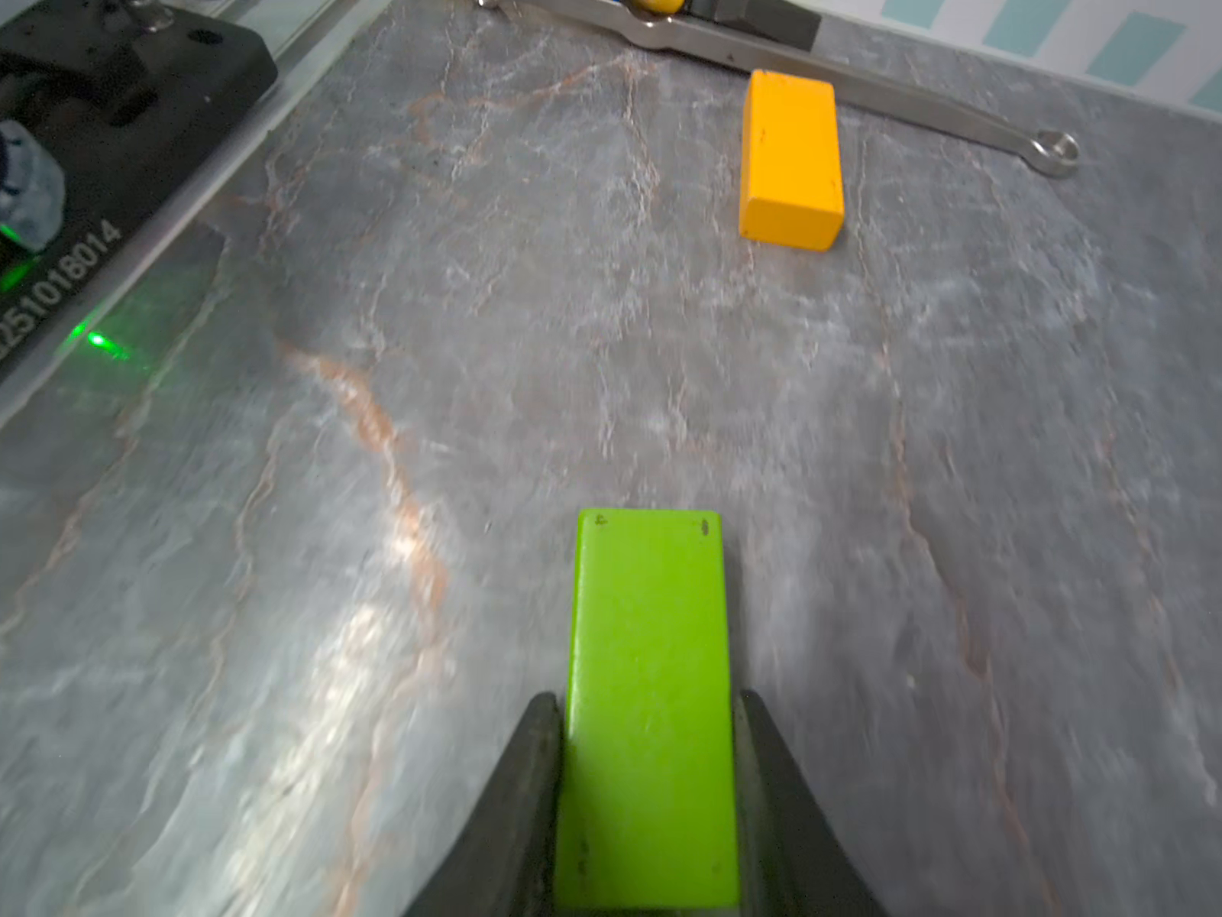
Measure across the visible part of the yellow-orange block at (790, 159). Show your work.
Physical size ≈ 3.1 cm
Edges: (742, 158), (839, 162)
Size in the image = √((839 - 742)² + (162 - 158)²) = 97 px
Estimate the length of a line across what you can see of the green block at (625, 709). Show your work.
Physical size ≈ 2.8 cm
Edges: (567, 709), (730, 709)
Size in the image = 730 - 567 = 163 px
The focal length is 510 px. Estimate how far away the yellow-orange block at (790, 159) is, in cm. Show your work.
Distance from the camera = focal length × physical size / size in the image = 510 × 3.1 / 97 = 16.3 cm
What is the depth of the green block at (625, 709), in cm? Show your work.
Distance from the camera = focal length × physical size / size in the image = 510 × 2.8 / 163 = 8.8 cm
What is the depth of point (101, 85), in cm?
14.1
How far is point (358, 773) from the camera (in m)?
0.10
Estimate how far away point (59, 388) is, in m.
0.12
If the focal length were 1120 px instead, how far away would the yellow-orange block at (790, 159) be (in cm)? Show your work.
Distance from the camera = focal length × physical size / size in the image = 1120 × 3.1 / 97 = 35.8 cm
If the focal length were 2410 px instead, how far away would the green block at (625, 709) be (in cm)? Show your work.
Distance from the camera = focal length × physical size / size in the image = 2410 × 2.8 / 163 = 41.4 cm
